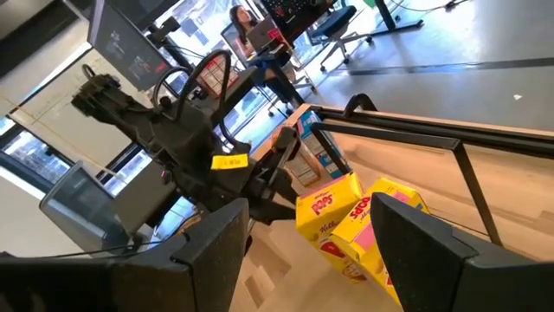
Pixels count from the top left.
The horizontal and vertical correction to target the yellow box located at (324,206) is 30 mm to the right and 87 mm down.
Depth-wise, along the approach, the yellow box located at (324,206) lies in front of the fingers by 144 mm.
